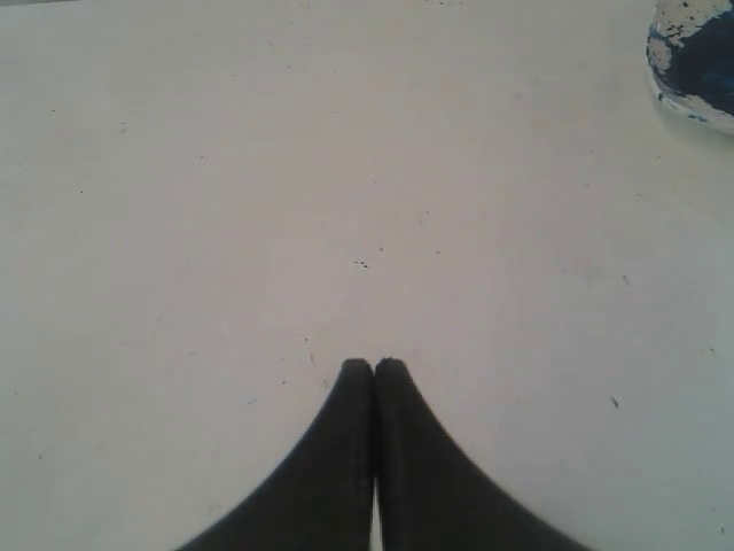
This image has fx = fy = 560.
Along the viewing direction, how far away is the plate at pixel column 677, row 98?
[A] 72 centimeters [B] 129 centimeters [C] 40 centimeters
-> C
Kindly provide the distance between the point at column 141, row 379 and the plate at pixel column 677, row 98.
[A] 76 centimeters [B] 54 centimeters [C] 28 centimeters [D] 39 centimeters
-> D
Can you tell me which is farther away, the point at column 141, row 379 or the point at column 341, row 435?
[A] the point at column 141, row 379 [B] the point at column 341, row 435
-> A
The point at column 442, row 513 — depth?
[A] 14 centimeters [B] 29 centimeters [C] 7 centimeters [D] 61 centimeters
-> C
Which is at less depth: the point at column 327, row 479 or the point at column 135, row 114?
[A] the point at column 327, row 479 [B] the point at column 135, row 114
-> A
Tell me the distance between the camera and the point at column 52, row 385.
[A] 123 centimeters [B] 59 centimeters [C] 28 centimeters [D] 258 centimeters
-> C
